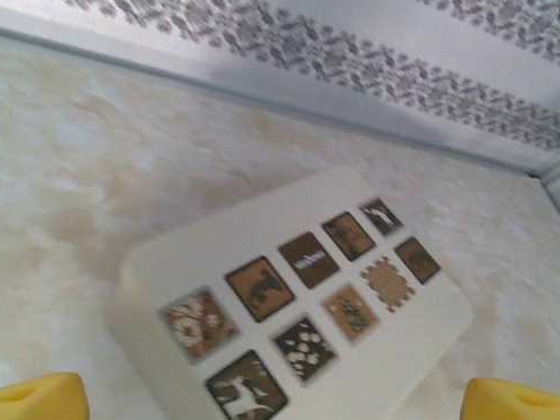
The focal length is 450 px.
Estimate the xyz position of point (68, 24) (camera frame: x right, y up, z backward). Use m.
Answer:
(-0.223, 0.195, -0.474)

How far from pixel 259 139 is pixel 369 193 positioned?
0.17 m

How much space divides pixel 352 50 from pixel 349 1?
6.4cm

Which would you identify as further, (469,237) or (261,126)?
(469,237)

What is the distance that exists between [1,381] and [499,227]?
62.8 cm

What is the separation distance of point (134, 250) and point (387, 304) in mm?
189

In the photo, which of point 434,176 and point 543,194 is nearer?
point 434,176

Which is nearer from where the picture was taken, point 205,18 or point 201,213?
point 201,213

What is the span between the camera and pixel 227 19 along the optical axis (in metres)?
0.51

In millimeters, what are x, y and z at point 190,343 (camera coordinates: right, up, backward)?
(-51, -76, -251)

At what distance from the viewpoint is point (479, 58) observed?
0.62 meters

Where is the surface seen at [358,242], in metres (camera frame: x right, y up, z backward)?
(0.063, -0.026, -0.363)

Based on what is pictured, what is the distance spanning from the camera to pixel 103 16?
477 mm

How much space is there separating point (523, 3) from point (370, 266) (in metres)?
0.43

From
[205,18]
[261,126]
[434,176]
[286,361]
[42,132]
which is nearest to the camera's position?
[286,361]

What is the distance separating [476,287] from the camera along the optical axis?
21.34 inches

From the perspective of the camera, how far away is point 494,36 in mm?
598

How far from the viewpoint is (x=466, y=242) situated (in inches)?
23.21

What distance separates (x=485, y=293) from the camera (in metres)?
0.54

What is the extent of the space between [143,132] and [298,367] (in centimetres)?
29.1

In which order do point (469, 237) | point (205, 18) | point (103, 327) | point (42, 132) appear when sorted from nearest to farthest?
point (103, 327) < point (42, 132) < point (205, 18) < point (469, 237)

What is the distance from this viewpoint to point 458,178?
0.68m

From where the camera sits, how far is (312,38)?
548mm
